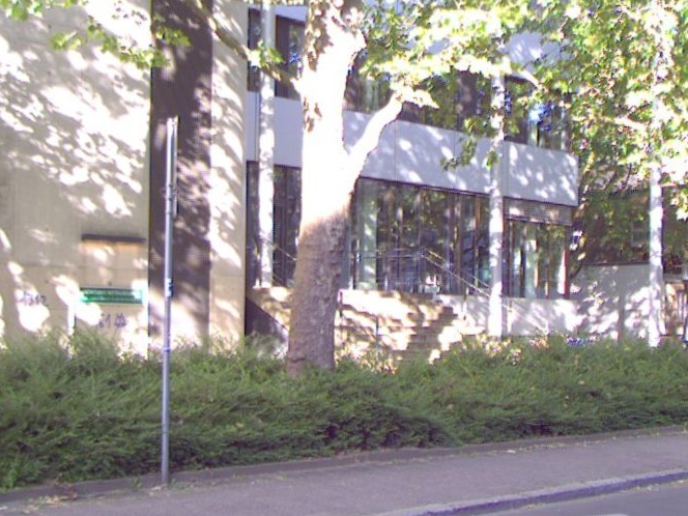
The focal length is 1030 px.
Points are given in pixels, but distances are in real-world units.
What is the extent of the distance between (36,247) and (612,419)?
31.4 feet

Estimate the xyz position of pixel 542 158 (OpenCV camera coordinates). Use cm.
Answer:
(644, -312, 3404)

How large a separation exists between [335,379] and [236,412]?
1.34 m

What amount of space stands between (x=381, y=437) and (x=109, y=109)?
30.4ft

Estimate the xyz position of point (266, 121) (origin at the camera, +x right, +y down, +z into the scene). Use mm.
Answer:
(-1626, -2726, 21615)

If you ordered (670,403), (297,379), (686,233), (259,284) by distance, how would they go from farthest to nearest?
(686,233) → (259,284) → (670,403) → (297,379)

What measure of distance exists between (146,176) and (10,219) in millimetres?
2700

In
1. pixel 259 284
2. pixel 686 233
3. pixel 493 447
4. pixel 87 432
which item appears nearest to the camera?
pixel 87 432

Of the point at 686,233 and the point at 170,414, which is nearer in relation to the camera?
the point at 170,414

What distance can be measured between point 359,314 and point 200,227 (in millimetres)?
3869

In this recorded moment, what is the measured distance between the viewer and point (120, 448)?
9.02m

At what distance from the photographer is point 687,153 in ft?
50.3

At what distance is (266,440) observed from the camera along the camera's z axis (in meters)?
10.2

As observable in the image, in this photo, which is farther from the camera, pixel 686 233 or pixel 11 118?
pixel 686 233

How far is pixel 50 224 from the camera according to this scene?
17.2 meters

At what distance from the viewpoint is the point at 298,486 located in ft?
30.4

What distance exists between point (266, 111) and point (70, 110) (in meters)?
5.08

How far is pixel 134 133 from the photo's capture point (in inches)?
723

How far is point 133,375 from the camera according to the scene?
10.6 m

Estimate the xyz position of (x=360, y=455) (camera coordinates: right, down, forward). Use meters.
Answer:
(0.16, 2.02, 10.83)

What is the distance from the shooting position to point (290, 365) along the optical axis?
37.7ft

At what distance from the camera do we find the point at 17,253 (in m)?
16.8

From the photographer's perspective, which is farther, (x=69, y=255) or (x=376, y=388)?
(x=69, y=255)
